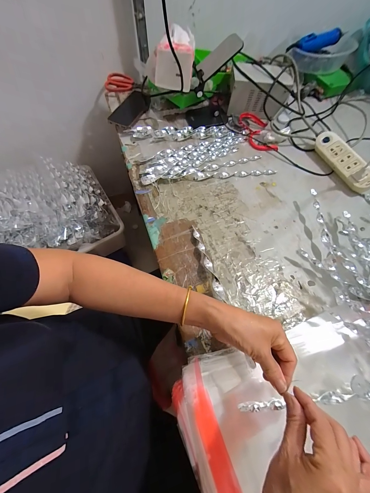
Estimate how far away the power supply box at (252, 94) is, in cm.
61.3
